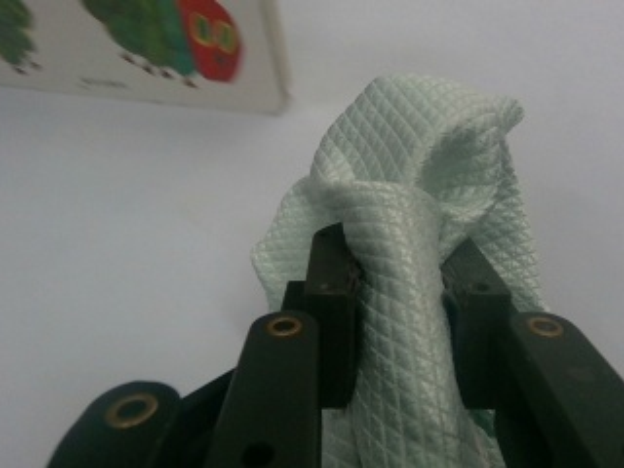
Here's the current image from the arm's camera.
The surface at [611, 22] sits 0.222 m from the camera.
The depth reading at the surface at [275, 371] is 0.059 m.
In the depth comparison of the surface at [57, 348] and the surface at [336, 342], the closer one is the surface at [336, 342].
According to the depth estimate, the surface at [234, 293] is 0.170 m from the camera.
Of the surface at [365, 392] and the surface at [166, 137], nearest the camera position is the surface at [365, 392].
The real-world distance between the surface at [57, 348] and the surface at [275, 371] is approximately 0.144 m.
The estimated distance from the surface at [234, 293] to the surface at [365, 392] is 0.104 m.
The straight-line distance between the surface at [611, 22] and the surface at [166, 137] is 0.250 m.
